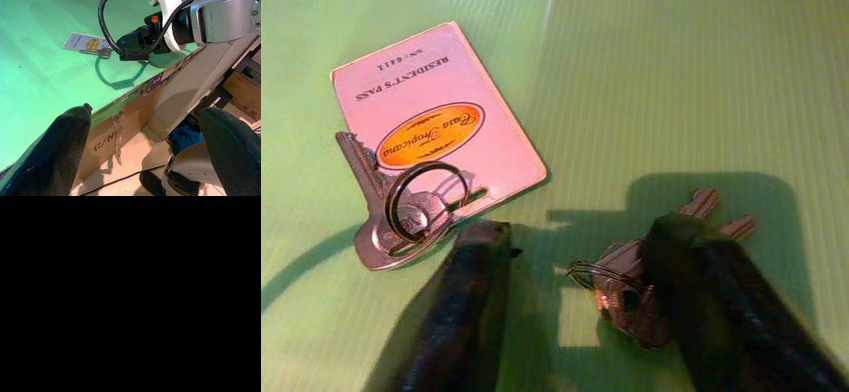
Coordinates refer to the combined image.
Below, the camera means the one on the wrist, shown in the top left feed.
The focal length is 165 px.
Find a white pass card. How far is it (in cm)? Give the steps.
Pixel: (83, 41)
Edge pixels: (67, 39), (108, 47)
Size in the image = sqrt((108 - 67)**2 + (47 - 39)**2) = 42 px
Actual size ~ 7.9 cm
Depth = focal length * actual size / size in the image = 165 * 7.9 / 42 = 31.0 cm
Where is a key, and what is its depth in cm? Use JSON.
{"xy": [99, 51], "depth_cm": 30.0}
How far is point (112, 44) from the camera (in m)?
0.189
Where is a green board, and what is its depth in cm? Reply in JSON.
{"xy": [45, 69], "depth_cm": 26.1}
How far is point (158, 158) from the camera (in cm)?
83.5
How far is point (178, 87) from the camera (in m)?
0.678
